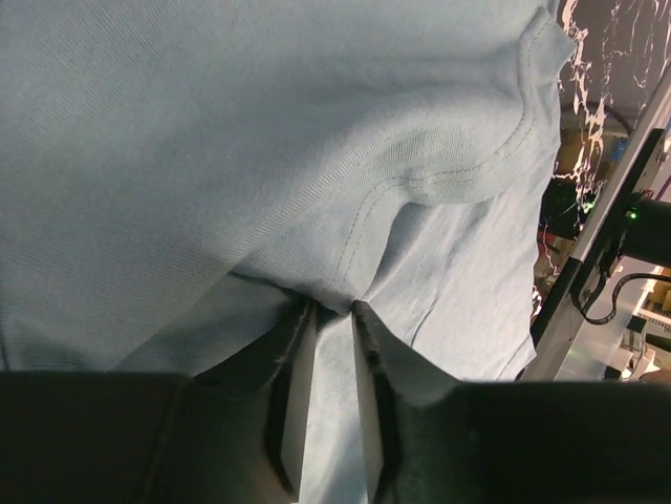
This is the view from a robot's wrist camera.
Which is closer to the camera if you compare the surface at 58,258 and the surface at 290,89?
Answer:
The surface at 58,258.
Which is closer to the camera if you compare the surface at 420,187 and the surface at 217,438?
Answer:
The surface at 217,438.
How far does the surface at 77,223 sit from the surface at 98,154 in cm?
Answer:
1.4 cm.
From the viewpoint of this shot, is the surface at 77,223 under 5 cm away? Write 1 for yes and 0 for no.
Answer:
0
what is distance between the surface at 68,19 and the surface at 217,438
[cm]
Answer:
7.8 cm.
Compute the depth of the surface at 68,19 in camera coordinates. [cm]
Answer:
7.3 cm.
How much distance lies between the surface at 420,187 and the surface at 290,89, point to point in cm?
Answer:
5.8 cm.
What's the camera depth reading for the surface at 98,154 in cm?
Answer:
7.8 cm.
